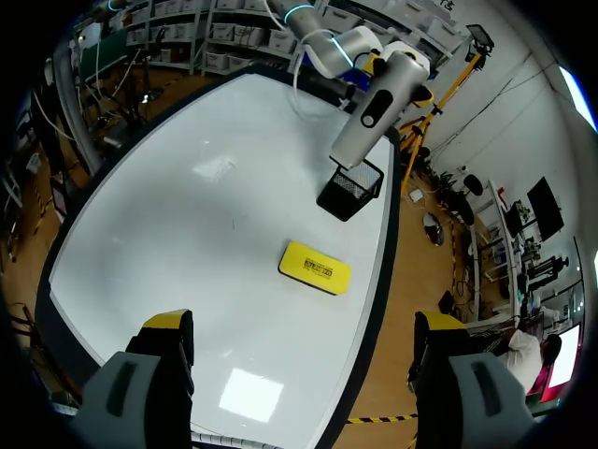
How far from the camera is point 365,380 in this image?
0.948 m

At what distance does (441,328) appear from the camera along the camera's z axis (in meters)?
0.061

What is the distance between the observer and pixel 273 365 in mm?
231

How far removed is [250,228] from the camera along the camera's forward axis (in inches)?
12.19

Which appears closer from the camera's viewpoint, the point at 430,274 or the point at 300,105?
the point at 300,105

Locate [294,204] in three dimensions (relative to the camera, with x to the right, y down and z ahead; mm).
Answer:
(-16, -44, 356)

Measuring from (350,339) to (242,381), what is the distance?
0.601 feet

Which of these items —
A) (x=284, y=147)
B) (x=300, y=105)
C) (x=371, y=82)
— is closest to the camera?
(x=371, y=82)

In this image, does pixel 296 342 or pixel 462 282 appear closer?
pixel 296 342

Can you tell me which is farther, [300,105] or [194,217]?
[300,105]

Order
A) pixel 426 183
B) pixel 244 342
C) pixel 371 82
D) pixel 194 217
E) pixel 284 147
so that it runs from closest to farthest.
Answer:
pixel 371 82, pixel 244 342, pixel 194 217, pixel 284 147, pixel 426 183

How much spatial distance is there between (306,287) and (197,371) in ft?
0.707

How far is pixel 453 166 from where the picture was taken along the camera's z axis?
6.638 ft

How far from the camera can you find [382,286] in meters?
0.343

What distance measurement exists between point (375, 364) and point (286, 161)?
1.305m

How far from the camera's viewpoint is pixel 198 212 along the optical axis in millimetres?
290

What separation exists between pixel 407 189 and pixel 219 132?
6.482ft

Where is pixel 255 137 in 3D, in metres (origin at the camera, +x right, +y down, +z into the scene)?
(-0.107, -0.204, 0.398)

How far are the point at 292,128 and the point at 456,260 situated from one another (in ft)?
7.292

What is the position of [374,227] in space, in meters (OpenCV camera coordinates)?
(0.147, -0.002, 0.394)

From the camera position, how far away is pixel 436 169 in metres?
2.204

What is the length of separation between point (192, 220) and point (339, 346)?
0.310m

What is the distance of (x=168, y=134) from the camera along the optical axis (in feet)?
1.083
